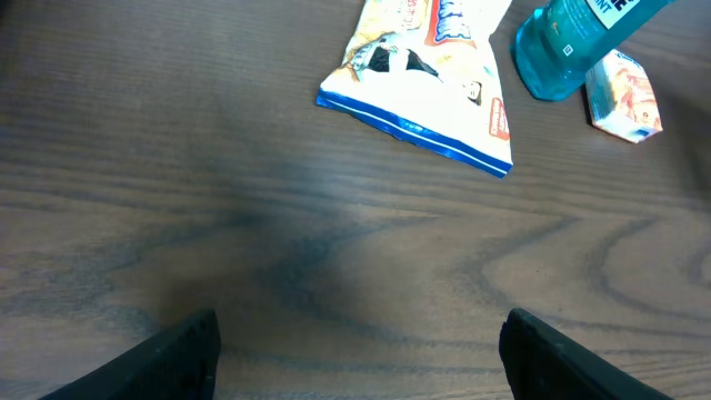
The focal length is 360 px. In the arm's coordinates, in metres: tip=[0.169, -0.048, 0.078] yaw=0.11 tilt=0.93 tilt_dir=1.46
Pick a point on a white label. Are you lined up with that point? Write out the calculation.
White label: at (611, 16)
Where the gripper would land, going straight down: (301, 347)
Error right in the image ≈ 0.177 m
Error up in the image ≈ 0.203 m
Image right, in the arm's axes = (cos(yaw), sin(yaw)) = (cos(0.11), sin(0.11)) = (0.994, 0.110)
Image up, in the arm's axes = (-sin(yaw), cos(yaw)) = (-0.110, 0.994)
Move = error right × image right + error up × image up = 0.177 × (0.994, 0.110) + 0.203 × (-0.110, 0.994) = (0.154, 0.221) m
Goal = tip + move = (0.169, -0.048) + (0.154, 0.221) = (0.323, 0.173) m
Distance to move = √(0.154² + 0.221²) = 0.269 m
Lined up (within 0.02 m)? 0.269 ≥ 0.02, so no
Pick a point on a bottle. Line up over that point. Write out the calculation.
Bottle: at (573, 29)
Where the gripper would land, going straight down: (301, 347)
Error right in the image ≈ 0.171 m
Error up in the image ≈ 0.212 m
Image right, in the arm's axes = (cos(yaw), sin(yaw)) = (cos(0.11), sin(0.11)) = (0.994, 0.110)
Image up, in the arm's axes = (-sin(yaw), cos(yaw)) = (-0.110, 0.994)
Move = error right × image right + error up × image up = 0.171 × (0.994, 0.110) + 0.212 × (-0.110, 0.994) = (0.147, 0.230) m
Goal = tip + move = (0.169, -0.048) + (0.147, 0.230) = (0.316, 0.182) m
Distance to move = √(0.147² + 0.230²) = 0.273 m
Lined up before moving (within 0.02 m)? 0.273 ≥ 0.02, so no
